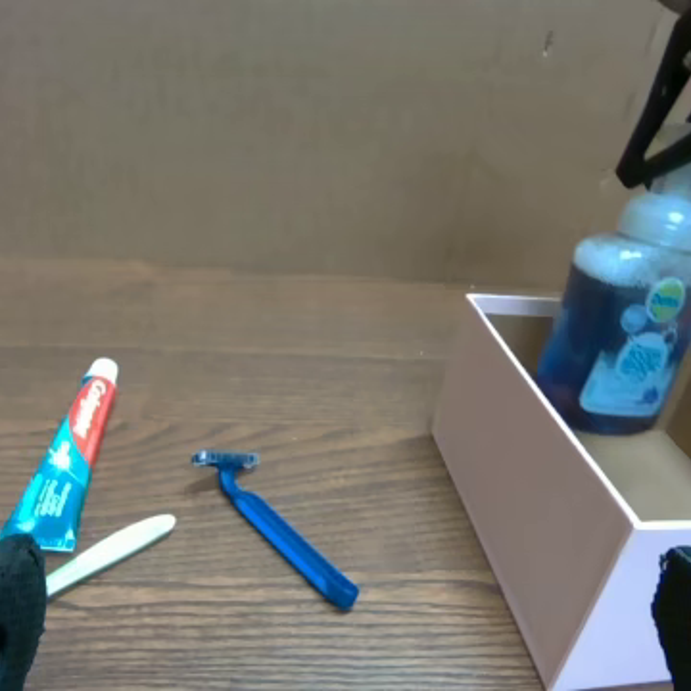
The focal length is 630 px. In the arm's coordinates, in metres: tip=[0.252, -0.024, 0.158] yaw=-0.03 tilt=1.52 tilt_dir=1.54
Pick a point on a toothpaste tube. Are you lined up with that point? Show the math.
Toothpaste tube: pixel (43, 517)
Going straight down, the gripper lands: below the picture
Offset right in the picture ≈ -0.126 m
Offset up in the picture ≈ 0.149 m
Picture right, in the arm's axes = (cos(yaw), sin(yaw)) = (cos(-0.03), sin(-0.03)) = (1.000, -0.030)
Picture up, in the arm's axes = (-sin(yaw), cos(yaw)) = (0.030, 1.000)
Move = offset right × picture right + offset up × picture up = -0.126 × (1.000, -0.030) + 0.149 × (0.030, 1.000) = (-0.122, 0.153) m
New position = tip + move = (0.252, -0.024) + (-0.122, 0.153) = (0.130, 0.129) m
Distance to move = √((-0.122)² + 0.153²) = 0.196 m
Lined up (within 0.02 m)? 0.196 ≥ 0.02, so no
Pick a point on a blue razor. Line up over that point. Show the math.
Blue razor: pixel (231, 461)
Going straight down, the gripper lands: below the picture
Offset right in the picture ≈ -0.047 m
Offset up in the picture ≈ 0.209 m
Picture right, in the arm's axes = (cos(yaw), sin(yaw)) = (cos(-0.03), sin(-0.03)) = (1.000, -0.030)
Picture up, in the arm's axes = (-sin(yaw), cos(yaw)) = (0.030, 1.000)
Move = offset right × picture right + offset up × picture up = -0.047 × (1.000, -0.030) + 0.209 × (0.030, 1.000) = (-0.041, 0.210) m
New position = tip + move = (0.252, -0.024) + (-0.041, 0.210) = (0.211, 0.186) m
Distance to move = √((-0.041)² + 0.210²) = 0.214 m
Lined up to begin with (within 0.02 m)? 0.214 ≥ 0.02, so no
